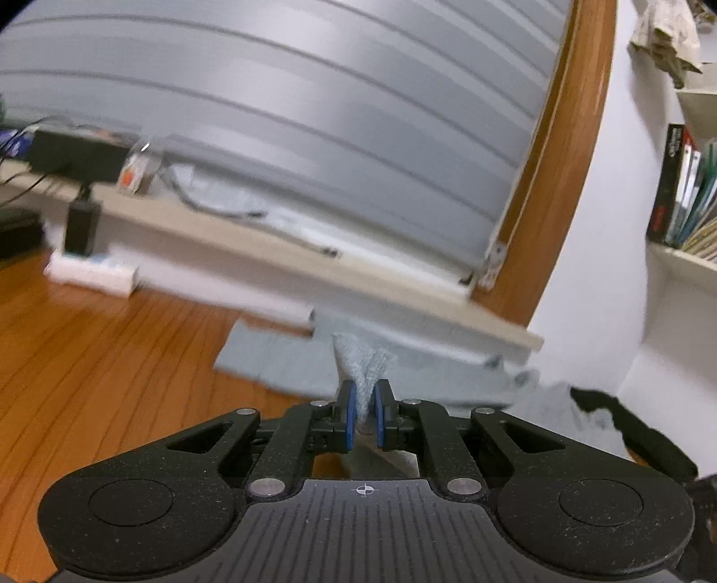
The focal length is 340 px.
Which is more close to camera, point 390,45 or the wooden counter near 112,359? wooden counter near 112,359
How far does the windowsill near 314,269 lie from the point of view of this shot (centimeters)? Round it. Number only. 42
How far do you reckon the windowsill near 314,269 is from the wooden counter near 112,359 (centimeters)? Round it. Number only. 26
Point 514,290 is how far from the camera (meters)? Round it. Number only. 0.56
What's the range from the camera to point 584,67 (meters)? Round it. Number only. 0.45
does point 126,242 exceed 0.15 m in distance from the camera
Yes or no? Yes.
